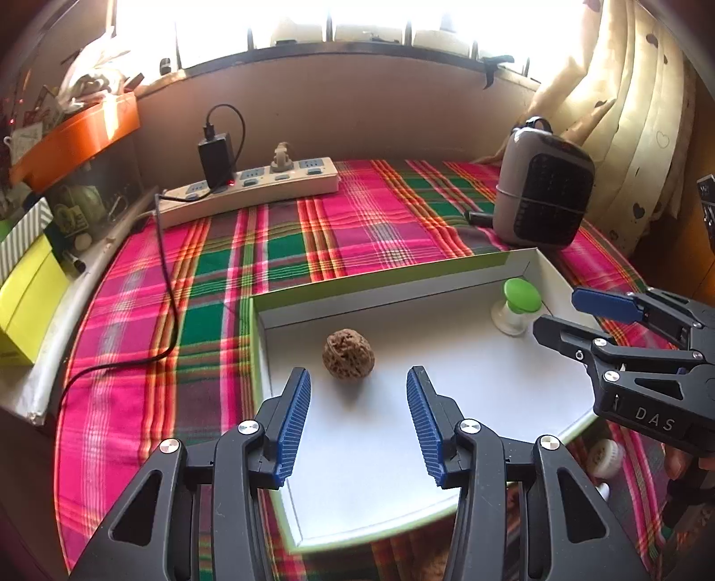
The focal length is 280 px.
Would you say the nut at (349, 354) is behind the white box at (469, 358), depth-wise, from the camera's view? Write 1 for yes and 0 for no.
0

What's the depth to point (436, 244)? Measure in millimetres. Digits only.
263

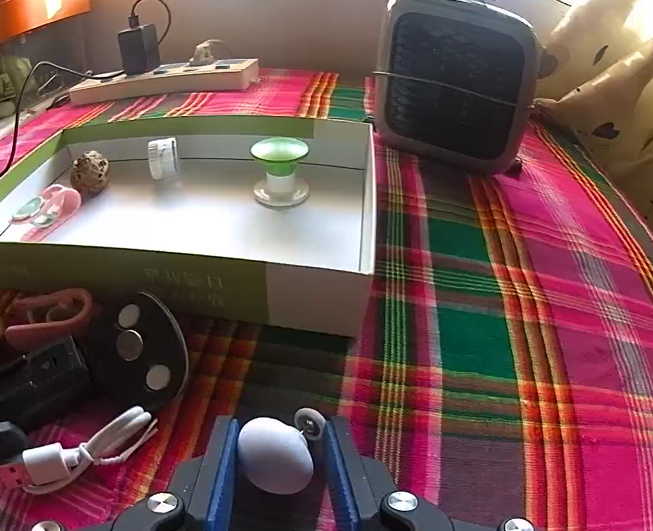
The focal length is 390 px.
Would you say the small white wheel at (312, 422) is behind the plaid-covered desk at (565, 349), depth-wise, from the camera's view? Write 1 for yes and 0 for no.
0

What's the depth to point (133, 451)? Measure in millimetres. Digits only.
112

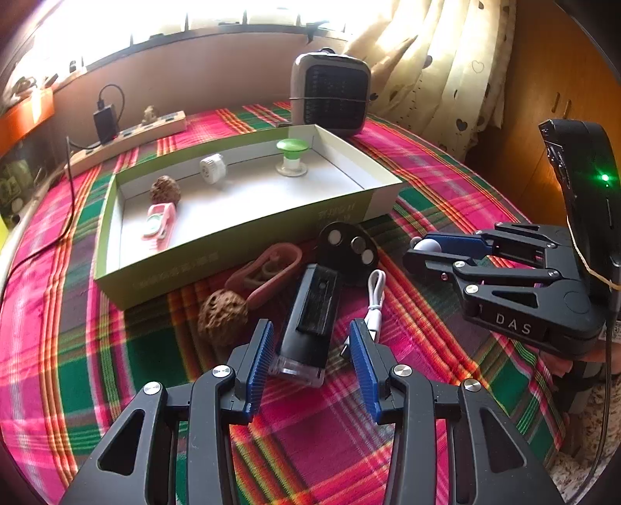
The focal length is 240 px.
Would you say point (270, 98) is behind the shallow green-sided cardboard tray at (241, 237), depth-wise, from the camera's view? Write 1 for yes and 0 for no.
1

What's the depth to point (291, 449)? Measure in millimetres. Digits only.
91

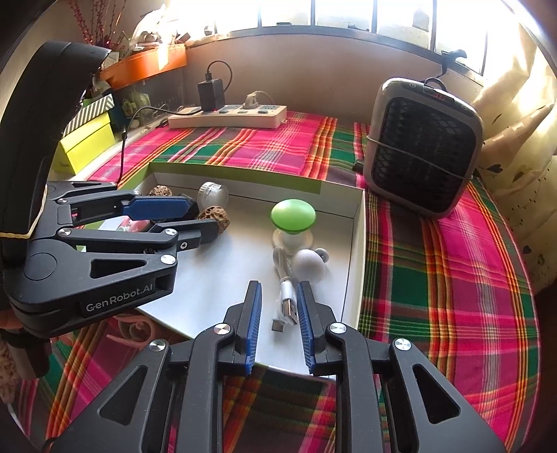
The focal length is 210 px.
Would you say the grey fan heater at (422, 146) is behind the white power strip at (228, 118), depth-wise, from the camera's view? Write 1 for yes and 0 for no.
0

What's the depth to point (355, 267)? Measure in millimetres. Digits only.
137

